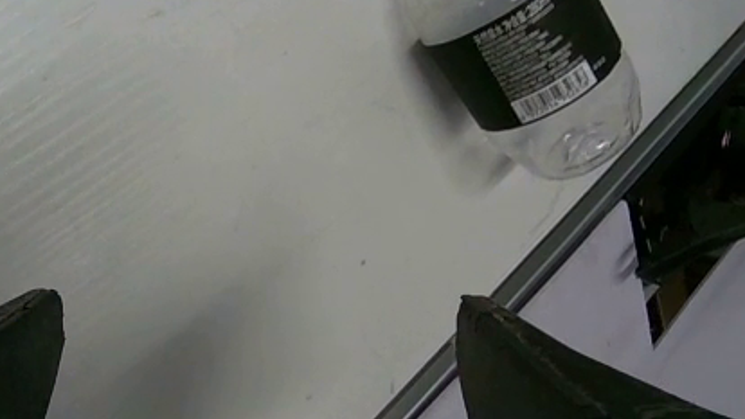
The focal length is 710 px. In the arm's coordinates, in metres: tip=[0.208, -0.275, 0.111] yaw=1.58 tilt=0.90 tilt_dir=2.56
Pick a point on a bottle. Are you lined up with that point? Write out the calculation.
Bottle: at (501, 4)
Going straight down, the gripper lands at: (94, 236)
Error right in the picture: about 0.129 m
Error up in the picture: about 0.076 m
Picture right, in the arm's axes = (cos(yaw), sin(yaw)) = (cos(1.58), sin(1.58)) = (-0.009, 1.000)
Picture up, in the arm's axes = (-sin(yaw), cos(yaw)) = (-1.000, -0.009)
Move = error right * picture right + error up * picture up = 0.129 * (-0.009, 1.000) + 0.076 * (-1.000, -0.009) = (-0.077, 0.128) m
Target = tip + move = (0.208, -0.275) + (-0.077, 0.128) = (0.131, -0.147) m
Length of the move = sqrt((-0.077)^2 + 0.128^2) = 0.149 m
Lined up (within 0.02 m)? 0.149 >= 0.02, so no
